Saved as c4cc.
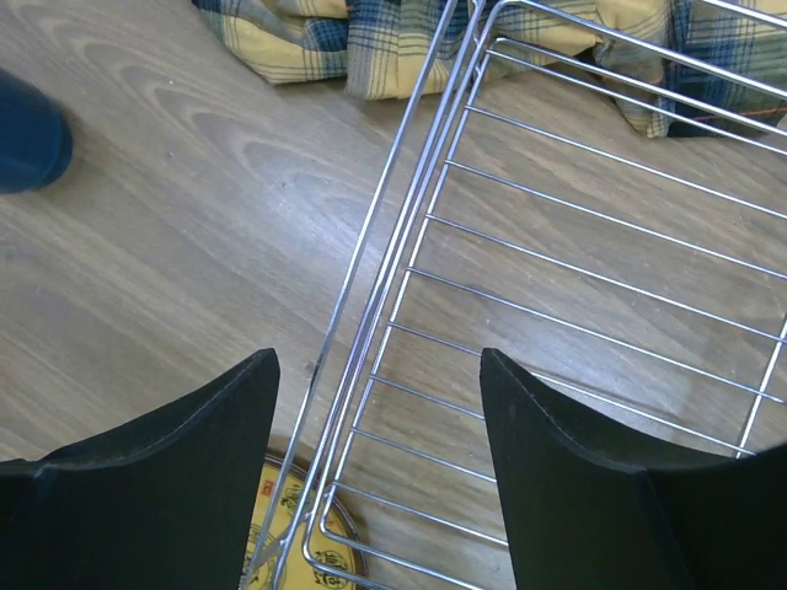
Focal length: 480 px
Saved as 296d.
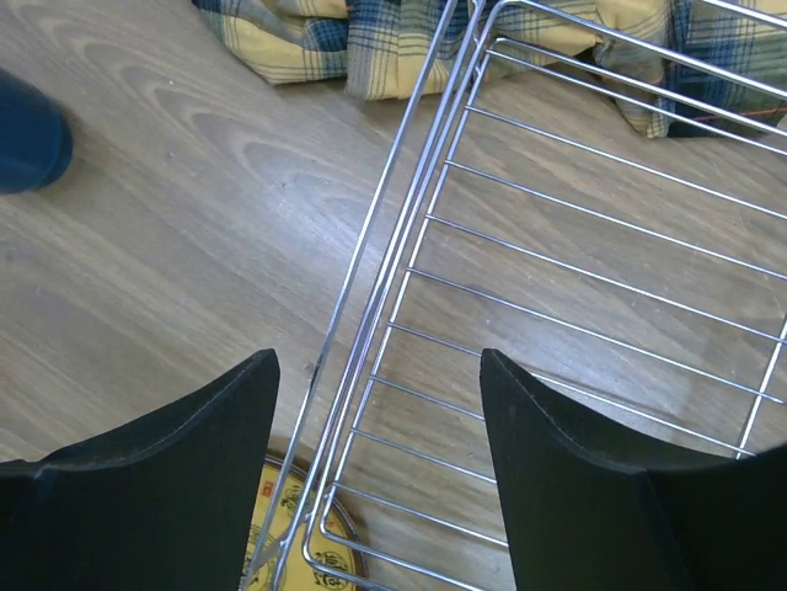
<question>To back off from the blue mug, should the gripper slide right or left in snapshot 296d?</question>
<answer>right</answer>
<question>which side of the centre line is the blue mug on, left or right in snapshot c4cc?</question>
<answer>left</answer>
